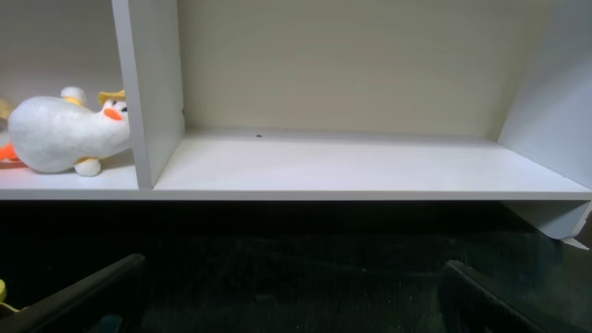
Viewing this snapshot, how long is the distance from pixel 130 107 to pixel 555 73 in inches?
21.55

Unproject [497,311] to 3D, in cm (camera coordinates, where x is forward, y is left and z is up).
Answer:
(7.2, -4.8, -3.4)

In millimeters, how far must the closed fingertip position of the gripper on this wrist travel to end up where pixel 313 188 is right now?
226

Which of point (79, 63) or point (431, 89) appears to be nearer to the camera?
point (79, 63)

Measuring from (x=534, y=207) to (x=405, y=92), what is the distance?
0.866 feet

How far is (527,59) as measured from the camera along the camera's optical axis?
0.47 metres

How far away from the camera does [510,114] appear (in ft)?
1.64

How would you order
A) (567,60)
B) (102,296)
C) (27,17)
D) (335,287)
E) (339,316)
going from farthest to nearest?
(567,60)
(27,17)
(335,287)
(339,316)
(102,296)

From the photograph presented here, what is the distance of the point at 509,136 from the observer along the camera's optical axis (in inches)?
19.74

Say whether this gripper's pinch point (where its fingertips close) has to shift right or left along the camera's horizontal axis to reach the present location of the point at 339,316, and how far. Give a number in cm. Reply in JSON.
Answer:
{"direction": "right", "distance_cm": 4.2}

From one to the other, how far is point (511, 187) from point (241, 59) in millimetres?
390

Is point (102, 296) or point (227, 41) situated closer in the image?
point (102, 296)

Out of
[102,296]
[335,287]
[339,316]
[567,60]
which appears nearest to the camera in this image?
[102,296]

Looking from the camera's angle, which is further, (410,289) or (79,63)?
(79,63)

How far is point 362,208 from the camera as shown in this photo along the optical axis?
1.542ft

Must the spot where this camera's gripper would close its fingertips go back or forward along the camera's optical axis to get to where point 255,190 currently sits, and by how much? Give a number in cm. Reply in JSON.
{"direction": "forward", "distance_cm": 21.3}

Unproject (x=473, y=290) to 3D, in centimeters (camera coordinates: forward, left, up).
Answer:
(8.1, -4.8, -3.3)

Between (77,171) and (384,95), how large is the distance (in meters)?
0.42

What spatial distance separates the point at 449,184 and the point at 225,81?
13.05 inches

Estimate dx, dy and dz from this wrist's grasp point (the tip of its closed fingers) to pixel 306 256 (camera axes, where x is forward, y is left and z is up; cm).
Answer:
(26.3, -1.4, -7.4)

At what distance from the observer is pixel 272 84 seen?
45.2 centimetres

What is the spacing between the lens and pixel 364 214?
0.46 m

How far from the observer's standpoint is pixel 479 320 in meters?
0.08

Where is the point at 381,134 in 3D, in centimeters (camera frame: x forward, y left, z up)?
(50.4, -14.5, 5.8)

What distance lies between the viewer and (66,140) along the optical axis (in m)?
0.29

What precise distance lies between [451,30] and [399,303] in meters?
0.39

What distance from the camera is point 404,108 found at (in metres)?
0.49
